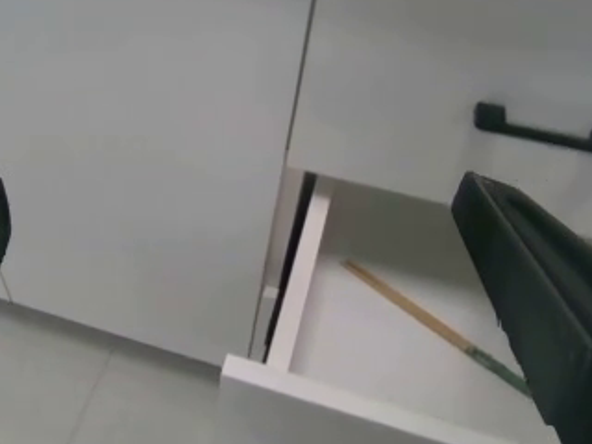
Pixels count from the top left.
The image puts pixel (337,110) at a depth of 49 centimetres.
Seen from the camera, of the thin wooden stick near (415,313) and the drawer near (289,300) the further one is the thin wooden stick.
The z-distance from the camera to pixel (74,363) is 92 centimetres.
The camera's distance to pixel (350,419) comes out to 43 centimetres.
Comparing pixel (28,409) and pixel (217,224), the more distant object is pixel (28,409).
